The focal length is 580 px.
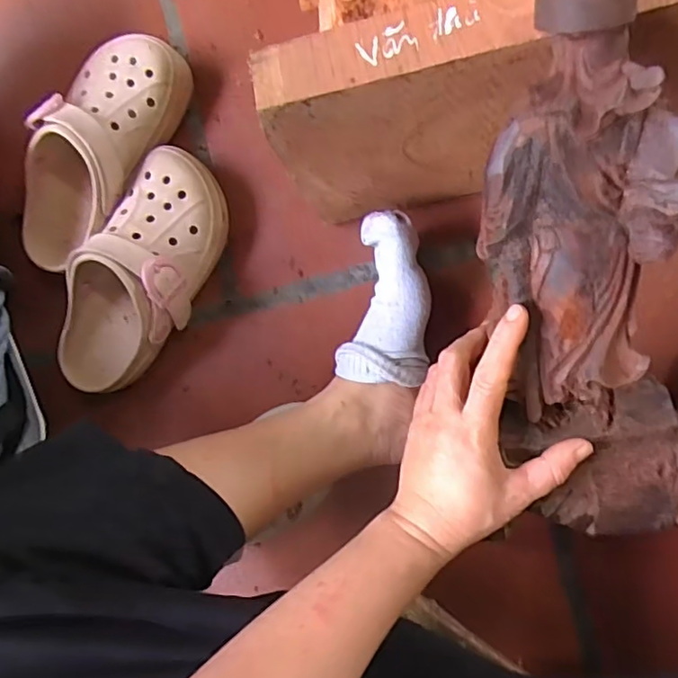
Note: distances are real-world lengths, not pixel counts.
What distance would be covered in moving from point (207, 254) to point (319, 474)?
23.3 cm

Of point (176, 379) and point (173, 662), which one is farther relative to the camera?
point (176, 379)

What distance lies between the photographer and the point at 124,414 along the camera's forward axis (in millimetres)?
623

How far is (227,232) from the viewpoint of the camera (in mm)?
571

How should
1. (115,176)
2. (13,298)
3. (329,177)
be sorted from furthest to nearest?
1. (13,298)
2. (115,176)
3. (329,177)

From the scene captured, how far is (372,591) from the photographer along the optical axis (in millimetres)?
338

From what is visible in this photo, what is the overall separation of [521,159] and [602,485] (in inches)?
8.99

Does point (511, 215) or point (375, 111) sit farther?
point (375, 111)

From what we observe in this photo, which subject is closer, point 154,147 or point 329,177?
point 329,177

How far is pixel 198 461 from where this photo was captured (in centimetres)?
43.7

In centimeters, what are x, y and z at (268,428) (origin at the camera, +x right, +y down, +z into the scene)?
(-5.8, 7.3, 47.5)

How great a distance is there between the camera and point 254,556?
1.895ft

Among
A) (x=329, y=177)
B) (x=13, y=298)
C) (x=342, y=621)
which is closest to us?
(x=342, y=621)

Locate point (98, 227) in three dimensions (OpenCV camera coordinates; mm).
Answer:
(-230, -106, 554)

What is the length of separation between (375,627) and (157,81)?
1.640 ft

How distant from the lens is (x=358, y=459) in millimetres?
492

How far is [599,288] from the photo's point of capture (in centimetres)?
33.9

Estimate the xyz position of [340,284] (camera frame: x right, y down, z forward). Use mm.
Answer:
(1, -53, 564)

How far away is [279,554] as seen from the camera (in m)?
0.596

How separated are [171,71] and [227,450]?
36.0 centimetres

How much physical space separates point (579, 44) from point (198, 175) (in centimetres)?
36.0

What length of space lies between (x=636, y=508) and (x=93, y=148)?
20.92 inches

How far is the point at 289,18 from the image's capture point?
1.876 ft
